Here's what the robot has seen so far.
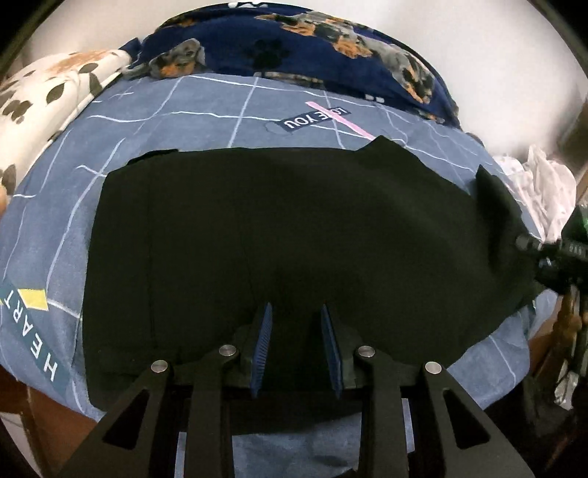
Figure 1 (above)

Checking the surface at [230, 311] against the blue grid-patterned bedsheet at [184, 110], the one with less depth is the surface at [230, 311].
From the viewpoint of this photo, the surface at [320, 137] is 24.3 cm away.
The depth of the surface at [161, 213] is 12.1 cm.
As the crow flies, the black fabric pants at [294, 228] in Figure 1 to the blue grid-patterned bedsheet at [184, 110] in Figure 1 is 22.4 cm.
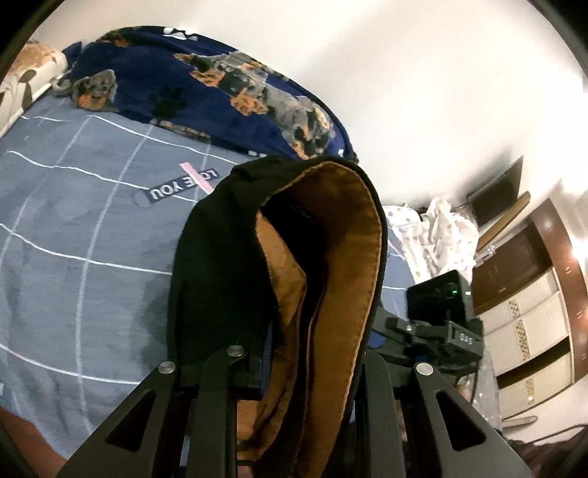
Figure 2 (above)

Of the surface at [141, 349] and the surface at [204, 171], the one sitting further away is the surface at [204, 171].
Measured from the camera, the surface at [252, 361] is 7.2 cm away.
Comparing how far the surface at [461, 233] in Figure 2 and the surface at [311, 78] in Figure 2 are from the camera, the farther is the surface at [461, 233] in Figure 2.
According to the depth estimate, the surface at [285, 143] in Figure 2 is 45.6 cm from the camera.
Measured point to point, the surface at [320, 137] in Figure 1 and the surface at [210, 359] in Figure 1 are 24.9 cm apart.
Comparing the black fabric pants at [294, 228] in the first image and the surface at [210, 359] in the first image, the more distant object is the black fabric pants at [294, 228] in the first image.
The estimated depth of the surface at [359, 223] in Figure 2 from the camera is 7.8 cm.
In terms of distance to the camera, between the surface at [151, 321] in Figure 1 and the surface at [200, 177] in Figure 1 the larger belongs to the surface at [200, 177] in Figure 1.
